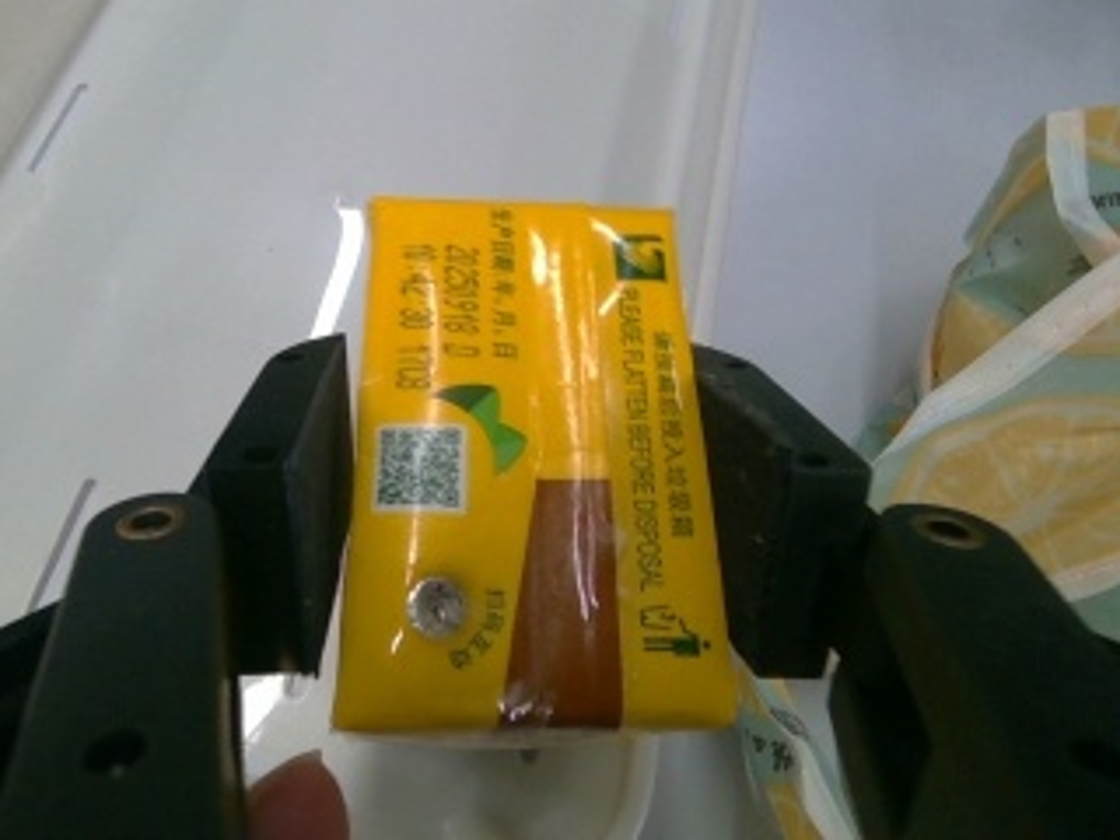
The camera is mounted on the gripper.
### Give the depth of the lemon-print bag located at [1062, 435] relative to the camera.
132 millimeters

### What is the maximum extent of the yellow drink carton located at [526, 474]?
67 millimeters

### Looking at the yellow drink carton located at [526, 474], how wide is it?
42 millimeters

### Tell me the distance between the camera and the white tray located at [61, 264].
211 millimeters

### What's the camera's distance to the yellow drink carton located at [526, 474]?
89 millimeters

